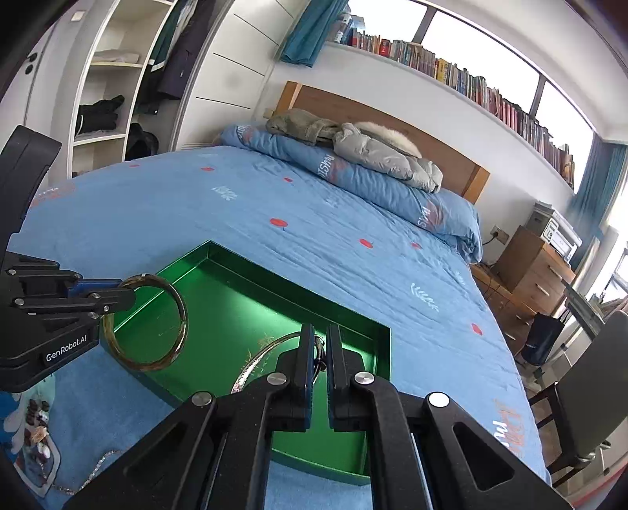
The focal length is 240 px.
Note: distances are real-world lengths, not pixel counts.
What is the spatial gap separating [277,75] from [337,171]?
114.6cm

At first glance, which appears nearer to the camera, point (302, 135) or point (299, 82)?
point (302, 135)

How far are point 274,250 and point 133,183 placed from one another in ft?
1.39

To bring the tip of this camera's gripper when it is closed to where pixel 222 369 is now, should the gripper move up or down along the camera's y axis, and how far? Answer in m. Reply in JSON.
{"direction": "down", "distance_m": 0.068}

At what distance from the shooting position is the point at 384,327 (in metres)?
0.33

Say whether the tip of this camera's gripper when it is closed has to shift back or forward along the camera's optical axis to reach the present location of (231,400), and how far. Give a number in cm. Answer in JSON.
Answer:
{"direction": "back", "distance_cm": 6.0}

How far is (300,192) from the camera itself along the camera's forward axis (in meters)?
0.82

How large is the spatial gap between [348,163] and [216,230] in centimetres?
87.8

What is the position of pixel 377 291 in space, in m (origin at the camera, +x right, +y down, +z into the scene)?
(0.115, 0.048, 0.475)

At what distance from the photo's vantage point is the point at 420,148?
1350 millimetres

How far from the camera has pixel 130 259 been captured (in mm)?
273

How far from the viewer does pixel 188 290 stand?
0.28 m

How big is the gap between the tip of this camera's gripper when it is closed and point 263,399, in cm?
6.6

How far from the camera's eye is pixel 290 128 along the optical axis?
1.09 metres

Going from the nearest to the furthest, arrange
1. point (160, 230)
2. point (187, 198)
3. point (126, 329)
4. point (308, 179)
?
point (126, 329), point (160, 230), point (187, 198), point (308, 179)

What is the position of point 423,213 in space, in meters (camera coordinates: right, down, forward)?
(0.506, -0.264, 1.090)

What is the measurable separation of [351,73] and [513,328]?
2.15m

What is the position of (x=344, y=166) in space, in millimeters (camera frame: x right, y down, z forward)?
(119, -490, 1098)

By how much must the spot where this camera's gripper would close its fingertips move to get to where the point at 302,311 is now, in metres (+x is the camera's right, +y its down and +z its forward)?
(-0.026, 0.025, 0.207)

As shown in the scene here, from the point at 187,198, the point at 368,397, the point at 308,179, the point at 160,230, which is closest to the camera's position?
the point at 368,397

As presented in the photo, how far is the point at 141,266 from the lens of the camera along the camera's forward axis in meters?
0.27

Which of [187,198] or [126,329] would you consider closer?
[126,329]

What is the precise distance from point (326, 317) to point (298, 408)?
274 millimetres

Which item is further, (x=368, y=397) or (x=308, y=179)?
(x=308, y=179)

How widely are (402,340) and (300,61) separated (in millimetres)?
1838

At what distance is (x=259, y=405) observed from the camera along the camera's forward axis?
0.06 m

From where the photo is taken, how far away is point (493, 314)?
1299 mm
